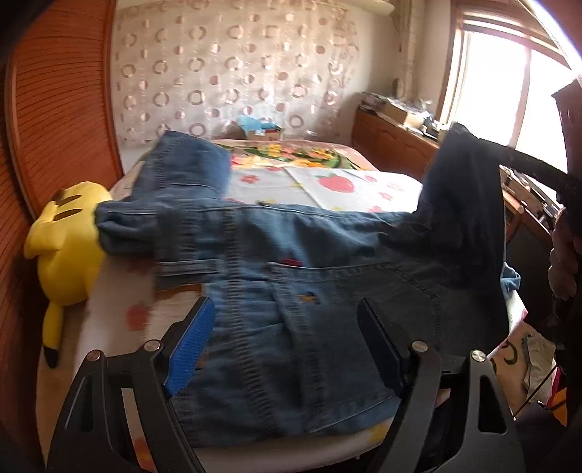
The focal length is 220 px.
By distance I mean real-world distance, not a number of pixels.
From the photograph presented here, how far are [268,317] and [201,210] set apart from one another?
0.111 metres

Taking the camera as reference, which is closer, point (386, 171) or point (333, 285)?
point (333, 285)

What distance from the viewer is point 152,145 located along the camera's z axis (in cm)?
162.9

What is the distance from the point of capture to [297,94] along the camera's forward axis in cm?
171.3

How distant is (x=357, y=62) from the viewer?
155.6cm

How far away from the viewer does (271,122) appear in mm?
1845

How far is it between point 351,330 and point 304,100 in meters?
2.120

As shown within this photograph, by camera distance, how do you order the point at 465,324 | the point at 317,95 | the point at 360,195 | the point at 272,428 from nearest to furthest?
the point at 272,428 < the point at 465,324 < the point at 360,195 < the point at 317,95

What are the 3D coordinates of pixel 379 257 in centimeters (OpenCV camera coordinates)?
(11.0, 1.6, 24.7)

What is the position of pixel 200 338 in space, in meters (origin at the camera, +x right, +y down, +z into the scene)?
(-0.039, 0.043, 0.090)

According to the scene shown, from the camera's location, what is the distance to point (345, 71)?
1.609 meters

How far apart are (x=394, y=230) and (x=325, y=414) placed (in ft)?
0.807

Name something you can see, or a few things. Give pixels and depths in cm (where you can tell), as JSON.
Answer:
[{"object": "cluttered wooden dresser", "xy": [393, 138], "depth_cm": 156.4}, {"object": "yellow plush toy", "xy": [69, 247]}, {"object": "bright window", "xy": [491, 91]}, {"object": "wooden slatted wardrobe", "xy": [62, 108]}, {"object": "floral sheet", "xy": [327, 181], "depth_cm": 44.2}]

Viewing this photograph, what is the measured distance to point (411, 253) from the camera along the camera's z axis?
0.853 feet

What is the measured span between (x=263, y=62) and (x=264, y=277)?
6.612ft

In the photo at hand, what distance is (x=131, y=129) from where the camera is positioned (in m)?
1.450

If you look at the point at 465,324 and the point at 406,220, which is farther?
the point at 406,220

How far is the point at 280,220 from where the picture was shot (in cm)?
22.8
